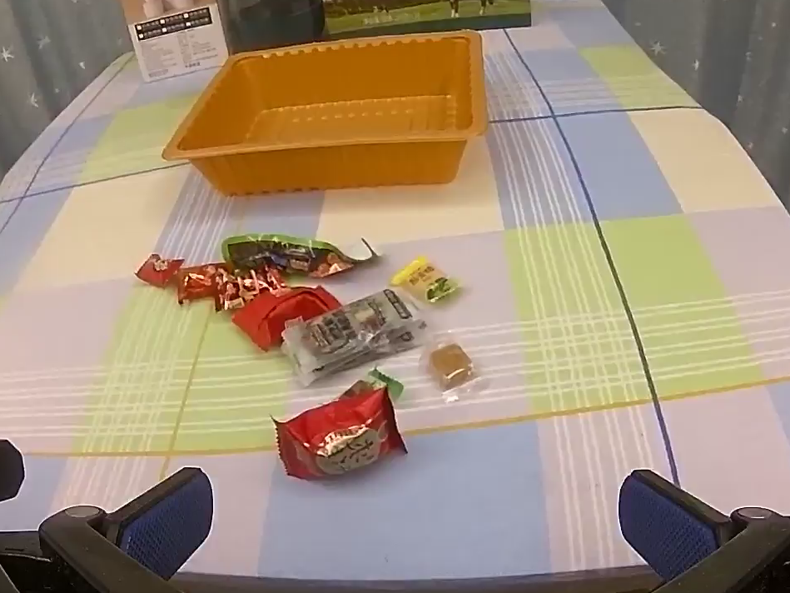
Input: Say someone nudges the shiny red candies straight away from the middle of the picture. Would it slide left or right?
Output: Left
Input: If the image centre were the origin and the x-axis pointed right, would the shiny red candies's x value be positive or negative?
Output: Negative
